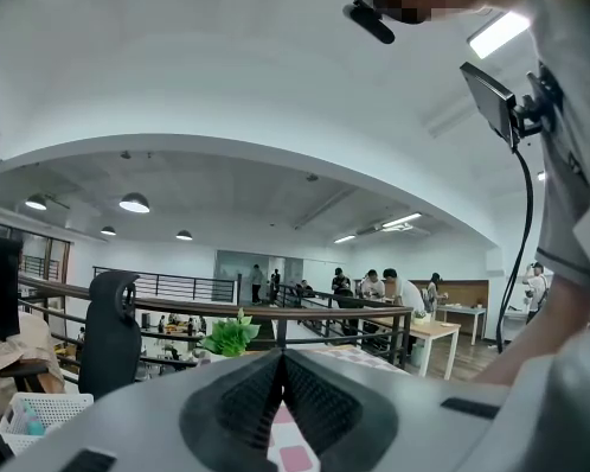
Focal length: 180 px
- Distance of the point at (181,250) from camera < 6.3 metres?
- yes
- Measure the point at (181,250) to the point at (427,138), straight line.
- I'd say 6.09 metres.
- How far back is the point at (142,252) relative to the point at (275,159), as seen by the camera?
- By about 2.86 metres.
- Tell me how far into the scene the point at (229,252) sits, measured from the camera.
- 5.15 metres, roughly.
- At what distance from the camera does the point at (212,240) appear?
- 5.03 metres or so.
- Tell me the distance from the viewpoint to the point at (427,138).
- Roughly 2.19 metres.
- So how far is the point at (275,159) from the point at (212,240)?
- Straight line: 4.35 metres.
